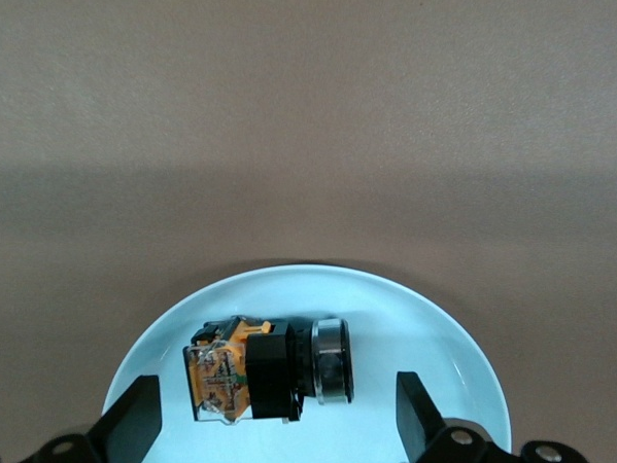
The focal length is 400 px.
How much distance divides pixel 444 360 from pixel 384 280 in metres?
0.053

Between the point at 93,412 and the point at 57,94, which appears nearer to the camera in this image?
the point at 57,94

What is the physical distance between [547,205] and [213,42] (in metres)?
0.159

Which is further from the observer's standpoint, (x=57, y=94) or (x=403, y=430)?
(x=57, y=94)

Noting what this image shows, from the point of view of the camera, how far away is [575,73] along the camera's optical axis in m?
0.165

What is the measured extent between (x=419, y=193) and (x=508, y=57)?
66mm

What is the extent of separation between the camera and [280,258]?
180mm

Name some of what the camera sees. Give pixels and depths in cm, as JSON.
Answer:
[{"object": "light-blue plate", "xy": [416, 324], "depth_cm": 17.9}, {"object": "orange switch", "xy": [267, 369], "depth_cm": 15.4}]

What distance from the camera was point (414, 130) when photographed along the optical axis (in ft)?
0.554

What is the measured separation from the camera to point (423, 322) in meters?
0.178

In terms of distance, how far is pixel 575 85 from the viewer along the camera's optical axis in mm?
165

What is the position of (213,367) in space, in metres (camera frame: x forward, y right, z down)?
(0.159, -0.038, 0.055)

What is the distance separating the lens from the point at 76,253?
0.587ft

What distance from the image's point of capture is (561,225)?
17.7 cm

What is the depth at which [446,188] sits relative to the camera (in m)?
0.174

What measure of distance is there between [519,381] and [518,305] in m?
0.039

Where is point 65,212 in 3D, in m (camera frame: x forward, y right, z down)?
(0.175, -0.108, -0.008)

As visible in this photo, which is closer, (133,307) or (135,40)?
(135,40)
